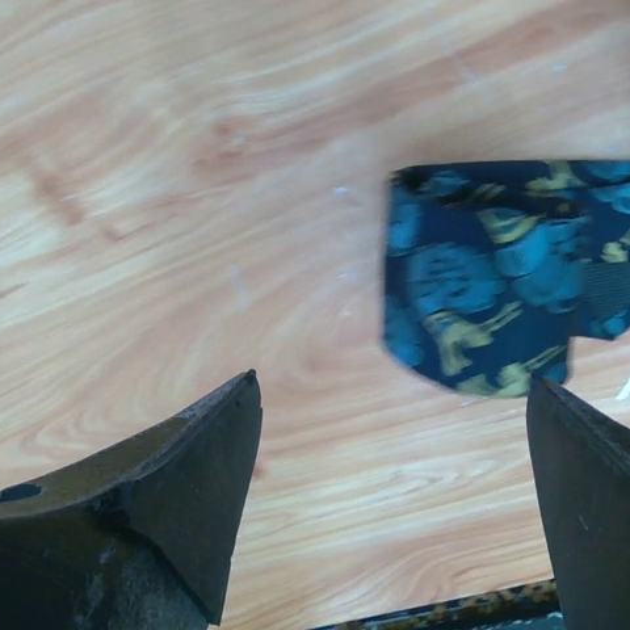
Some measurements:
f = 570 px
Is the blue-patterned fabric at <541, 250> at a distance of less than 9.7 centimetres from the tips of the gripper fingers?
Answer: Yep.
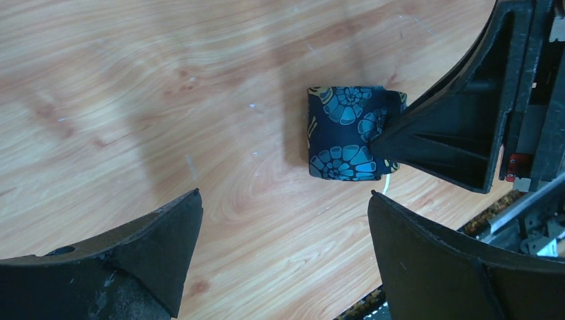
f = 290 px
Is the blue-patterned fabric at <350, 110> at a distance of less than 20 centimetres from the tips of the gripper fingers?
Answer: Yep.
